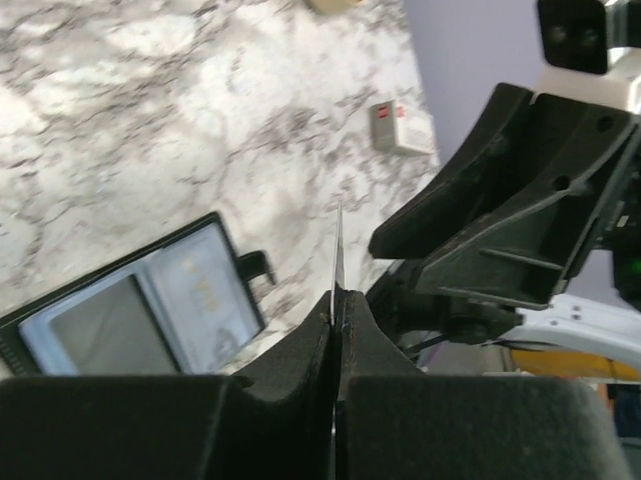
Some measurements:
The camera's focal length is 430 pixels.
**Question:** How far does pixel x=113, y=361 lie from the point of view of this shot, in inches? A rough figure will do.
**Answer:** Approximately 10 inches.

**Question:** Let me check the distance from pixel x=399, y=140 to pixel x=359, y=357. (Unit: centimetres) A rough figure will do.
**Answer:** Approximately 46 centimetres.

